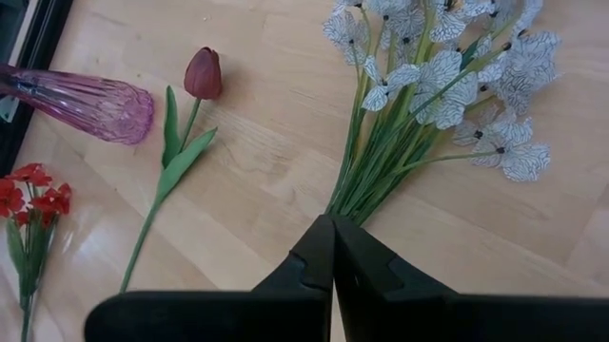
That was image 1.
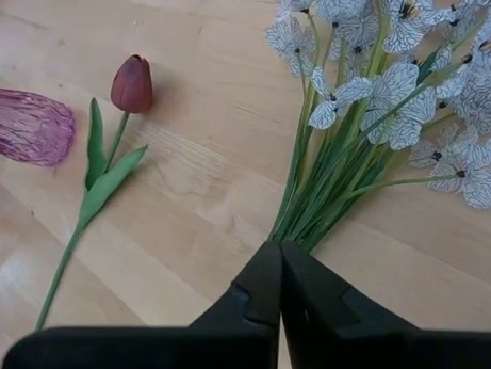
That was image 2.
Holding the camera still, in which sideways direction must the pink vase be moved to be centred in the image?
right
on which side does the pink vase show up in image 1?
left
